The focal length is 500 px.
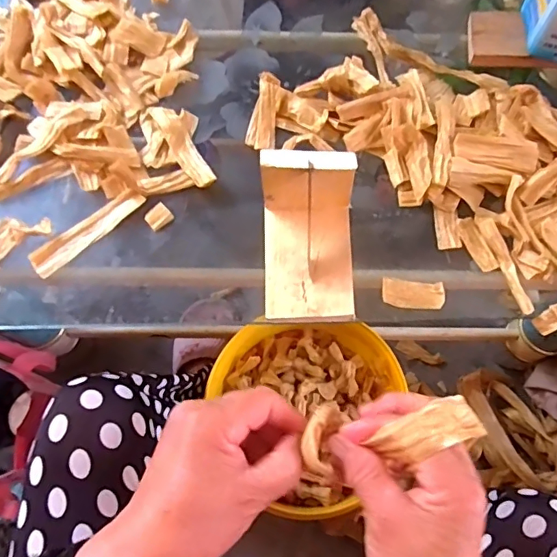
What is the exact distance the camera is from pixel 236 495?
0.26 m

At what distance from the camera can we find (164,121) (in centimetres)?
50.4

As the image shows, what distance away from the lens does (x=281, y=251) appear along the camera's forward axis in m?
0.45

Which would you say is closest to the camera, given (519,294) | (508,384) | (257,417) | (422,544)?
(422,544)

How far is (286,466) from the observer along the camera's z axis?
27.6 cm

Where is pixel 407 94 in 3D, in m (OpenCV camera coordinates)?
(0.130, -0.184, 0.504)

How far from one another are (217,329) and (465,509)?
568 mm

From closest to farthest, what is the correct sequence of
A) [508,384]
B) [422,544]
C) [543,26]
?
[422,544] → [543,26] → [508,384]

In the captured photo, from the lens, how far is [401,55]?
531 millimetres

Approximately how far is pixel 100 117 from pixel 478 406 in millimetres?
687

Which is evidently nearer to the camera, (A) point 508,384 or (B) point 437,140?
(B) point 437,140

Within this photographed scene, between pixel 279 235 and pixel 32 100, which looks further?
pixel 32 100

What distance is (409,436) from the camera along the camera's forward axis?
0.878ft

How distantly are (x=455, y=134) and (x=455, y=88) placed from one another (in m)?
0.07

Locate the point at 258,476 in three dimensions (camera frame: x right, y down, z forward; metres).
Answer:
(-0.010, 0.105, 0.267)

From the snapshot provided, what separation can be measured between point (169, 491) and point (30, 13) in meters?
0.52

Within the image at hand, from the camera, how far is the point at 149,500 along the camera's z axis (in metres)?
0.26

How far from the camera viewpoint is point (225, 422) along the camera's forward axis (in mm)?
272

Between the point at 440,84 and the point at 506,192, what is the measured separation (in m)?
0.14

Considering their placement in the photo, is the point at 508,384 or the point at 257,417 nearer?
the point at 257,417

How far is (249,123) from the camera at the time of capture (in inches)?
19.99

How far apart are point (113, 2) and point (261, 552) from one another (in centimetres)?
77.2

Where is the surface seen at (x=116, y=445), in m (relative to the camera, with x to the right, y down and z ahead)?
(-0.127, 0.131, 0.398)
